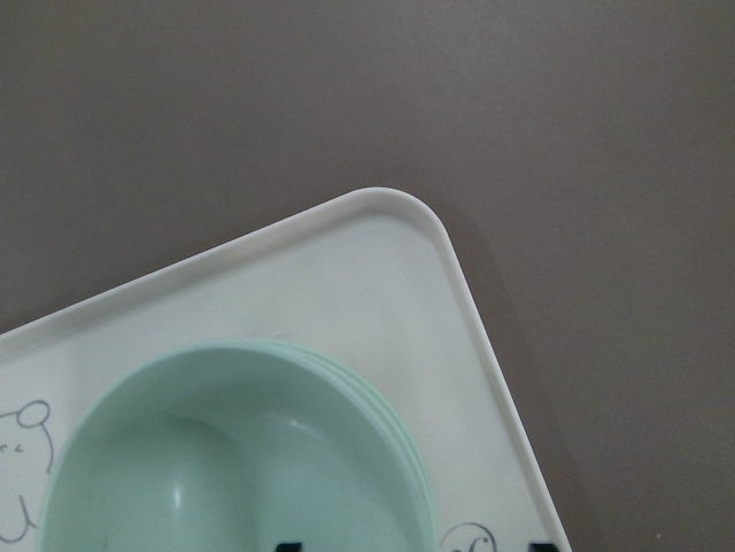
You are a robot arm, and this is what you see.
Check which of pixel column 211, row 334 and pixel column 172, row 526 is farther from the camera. pixel column 211, row 334
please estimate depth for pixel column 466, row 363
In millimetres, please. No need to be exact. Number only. 243
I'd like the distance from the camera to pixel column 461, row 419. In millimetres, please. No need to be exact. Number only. 242
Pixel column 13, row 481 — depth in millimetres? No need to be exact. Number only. 268
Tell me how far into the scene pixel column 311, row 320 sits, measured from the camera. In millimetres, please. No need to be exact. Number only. 254
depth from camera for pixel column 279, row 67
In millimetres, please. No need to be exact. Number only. 262
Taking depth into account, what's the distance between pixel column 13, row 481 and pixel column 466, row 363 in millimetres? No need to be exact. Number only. 236
